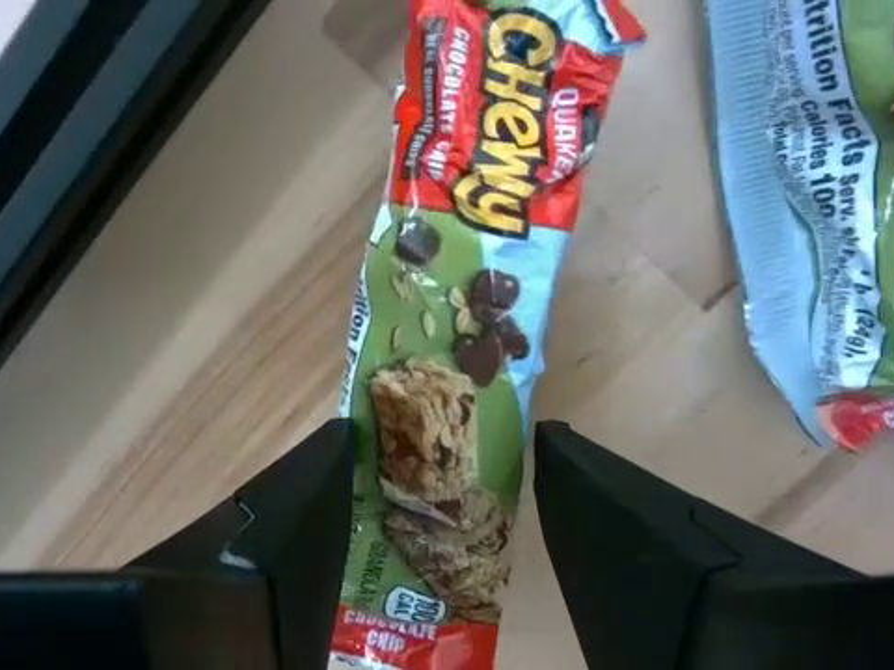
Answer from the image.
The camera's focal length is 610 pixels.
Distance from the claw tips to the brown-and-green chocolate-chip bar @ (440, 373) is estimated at 0.019 metres.
